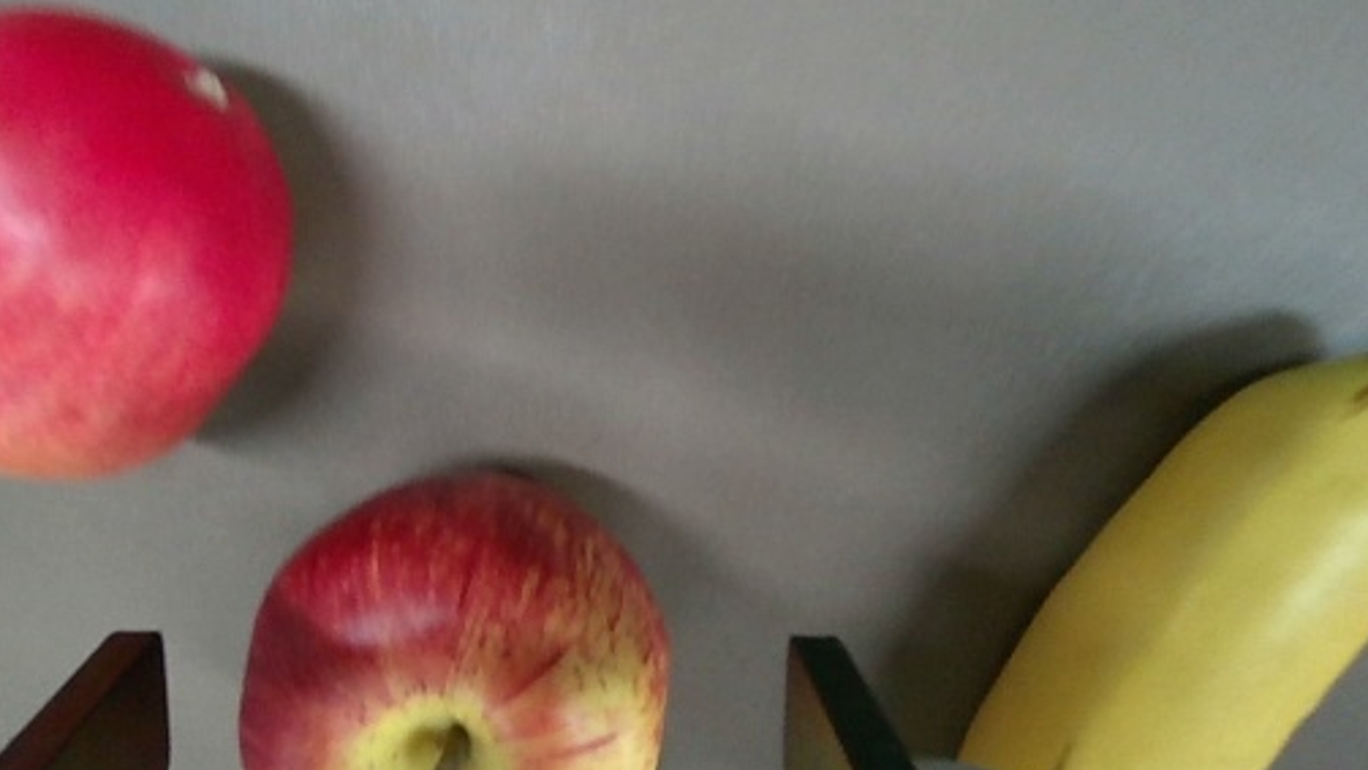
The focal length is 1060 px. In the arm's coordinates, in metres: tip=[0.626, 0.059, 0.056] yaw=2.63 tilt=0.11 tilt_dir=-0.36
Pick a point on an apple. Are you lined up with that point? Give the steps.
Apple: pixel (452, 719)
Spot straight below the gripper: (475, 693)
Error right in the picture ≈ -0.003 m
Error up in the picture ≈ -0.003 m
Picture right, in the arm's axes = (cos(yaw), sin(yaw)) = (cos(2.63), sin(2.63)) = (-0.872, 0.490)
Picture up, in the arm's axes = (-sin(yaw), cos(yaw)) = (-0.490, -0.872)
Move = error right * picture right + error up * picture up = -0.003 * (-0.872, 0.490) + (-0.003) * (-0.490, -0.872) = (0.004, 0.001) m
New position = tip + move = (0.626, 0.059) + (0.004, 0.001) = (0.630, 0.060) m
Distance to move = sqrt(0.004^2 + 0.001^2) = 0.004 m
Lined up (within 0.02 m)? 0.004 < 0.02, so yes
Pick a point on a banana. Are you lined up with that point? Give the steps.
Banana: pixel (1244, 575)
Spot straight below the gripper: (475, 693)
Error right in the picture ≈ 0.124 m
Error up in the picture ≈ 0.012 m
Picture right, in the arm's axes = (cos(yaw), sin(yaw)) = (cos(2.63), sin(2.63)) = (-0.872, 0.490)
Picture up, in the arm's axes = (-sin(yaw), cos(yaw)) = (-0.490, -0.872)
Move = error right * picture right + error up * picture up = 0.124 * (-0.872, 0.490) + 0.012 * (-0.490, -0.872) = (-0.114, 0.050) m
New position = tip + move = (0.626, 0.059) + (-0.114, 0.050) = (0.512, 0.109) m
Distance to move = sqrt((-0.114)^2 + 0.050^2) = 0.124 m
Lined up (within 0.02 m)? 0.124 >= 0.02, so no
